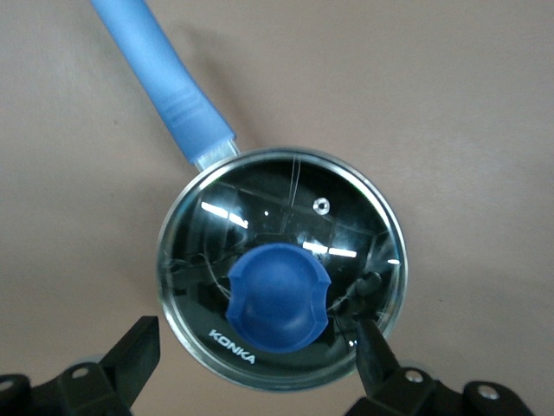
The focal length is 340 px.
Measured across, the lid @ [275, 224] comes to six inches.
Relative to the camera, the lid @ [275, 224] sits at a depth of nine inches.
